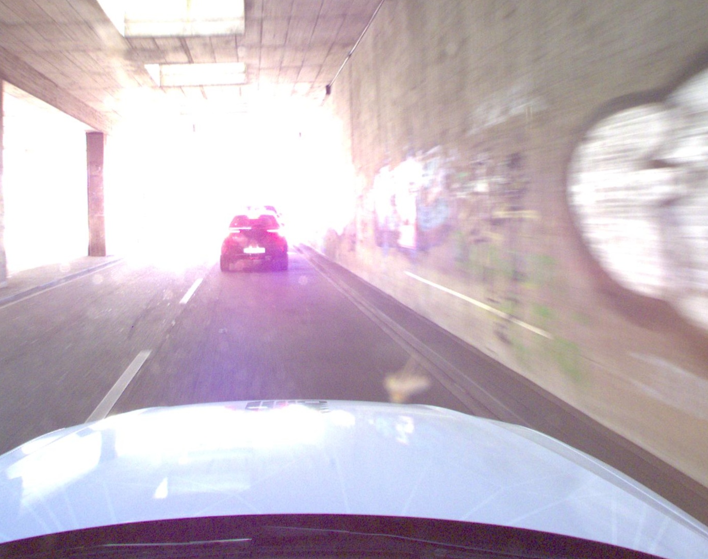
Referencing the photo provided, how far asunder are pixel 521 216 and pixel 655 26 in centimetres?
178

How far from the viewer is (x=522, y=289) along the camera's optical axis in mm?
4553

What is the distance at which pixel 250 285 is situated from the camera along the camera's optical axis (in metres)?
10.2

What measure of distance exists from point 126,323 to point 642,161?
600 cm

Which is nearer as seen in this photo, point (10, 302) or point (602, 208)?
point (602, 208)

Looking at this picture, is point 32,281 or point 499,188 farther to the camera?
point 32,281

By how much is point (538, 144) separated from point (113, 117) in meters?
15.4

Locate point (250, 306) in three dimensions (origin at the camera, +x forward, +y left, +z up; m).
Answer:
(8.02, 1.71, -0.42)

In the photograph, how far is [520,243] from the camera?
14.8 ft

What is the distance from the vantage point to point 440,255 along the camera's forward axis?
20.7 ft

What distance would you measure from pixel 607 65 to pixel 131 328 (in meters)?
5.83

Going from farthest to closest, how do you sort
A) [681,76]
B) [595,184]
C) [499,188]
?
1. [499,188]
2. [595,184]
3. [681,76]

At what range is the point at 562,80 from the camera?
12.2ft

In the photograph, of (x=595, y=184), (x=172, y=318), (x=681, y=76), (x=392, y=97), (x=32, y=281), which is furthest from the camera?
(x=32, y=281)

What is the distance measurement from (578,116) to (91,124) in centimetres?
1425

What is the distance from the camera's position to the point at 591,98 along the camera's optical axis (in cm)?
348

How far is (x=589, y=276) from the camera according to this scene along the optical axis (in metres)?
3.70

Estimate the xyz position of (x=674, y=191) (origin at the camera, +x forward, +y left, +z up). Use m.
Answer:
(2.94, -1.69, 0.49)

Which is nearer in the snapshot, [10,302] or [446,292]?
[446,292]

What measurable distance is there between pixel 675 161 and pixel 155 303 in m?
7.28

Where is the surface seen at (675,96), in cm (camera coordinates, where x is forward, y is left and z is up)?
(283, -167, 97)

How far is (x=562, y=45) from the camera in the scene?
3691 mm

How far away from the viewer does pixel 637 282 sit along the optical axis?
10.7 ft
